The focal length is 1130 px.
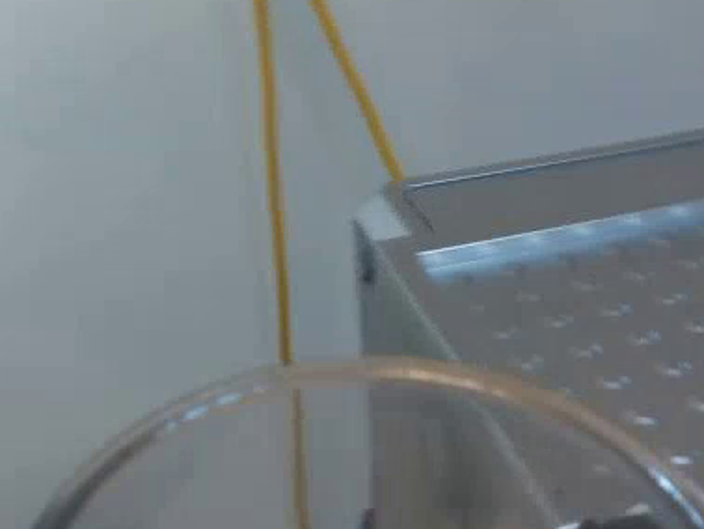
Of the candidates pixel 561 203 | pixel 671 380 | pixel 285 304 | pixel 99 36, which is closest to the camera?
pixel 671 380

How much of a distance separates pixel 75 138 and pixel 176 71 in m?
0.110

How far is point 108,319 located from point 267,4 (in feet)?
1.097

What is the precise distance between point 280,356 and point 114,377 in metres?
0.171

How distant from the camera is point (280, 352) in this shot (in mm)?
1166

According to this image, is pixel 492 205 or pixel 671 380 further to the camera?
pixel 492 205

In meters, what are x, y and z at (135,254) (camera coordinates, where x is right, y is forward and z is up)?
(-0.208, 1.085, 0.010)

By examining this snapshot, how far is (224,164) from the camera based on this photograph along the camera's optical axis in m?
1.079

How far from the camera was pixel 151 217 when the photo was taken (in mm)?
1077

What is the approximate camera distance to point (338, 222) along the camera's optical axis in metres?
1.127

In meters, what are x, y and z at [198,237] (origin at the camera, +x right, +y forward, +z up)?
(-0.149, 1.097, 0.026)

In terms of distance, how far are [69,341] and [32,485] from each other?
0.164m

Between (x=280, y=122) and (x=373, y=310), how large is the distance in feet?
2.220

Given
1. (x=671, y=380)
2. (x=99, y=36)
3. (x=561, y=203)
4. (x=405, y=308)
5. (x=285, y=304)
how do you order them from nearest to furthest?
(x=671, y=380) → (x=405, y=308) → (x=561, y=203) → (x=99, y=36) → (x=285, y=304)

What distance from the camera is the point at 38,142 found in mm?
1029

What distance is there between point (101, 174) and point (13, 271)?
0.124m

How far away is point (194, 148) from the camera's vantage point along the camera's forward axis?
3.497 ft

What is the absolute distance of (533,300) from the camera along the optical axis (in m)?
0.352

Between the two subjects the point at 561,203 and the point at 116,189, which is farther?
the point at 116,189

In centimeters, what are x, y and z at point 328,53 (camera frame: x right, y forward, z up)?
(-2.2, 106.2, 19.4)

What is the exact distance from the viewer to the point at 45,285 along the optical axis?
107.2 centimetres

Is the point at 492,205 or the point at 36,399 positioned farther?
the point at 36,399

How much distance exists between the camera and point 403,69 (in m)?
1.091
